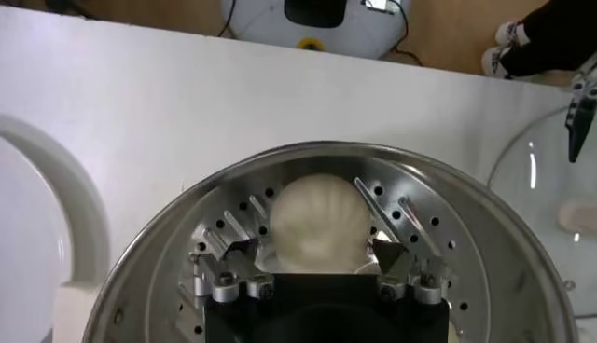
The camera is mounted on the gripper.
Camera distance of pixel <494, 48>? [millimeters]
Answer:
1022 mm
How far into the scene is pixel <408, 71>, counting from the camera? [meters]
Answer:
0.384 m
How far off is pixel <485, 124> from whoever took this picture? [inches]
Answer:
15.6 in
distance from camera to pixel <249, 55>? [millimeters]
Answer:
370 mm
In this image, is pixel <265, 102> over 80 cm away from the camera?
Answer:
nope
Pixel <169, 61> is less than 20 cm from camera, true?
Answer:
nope
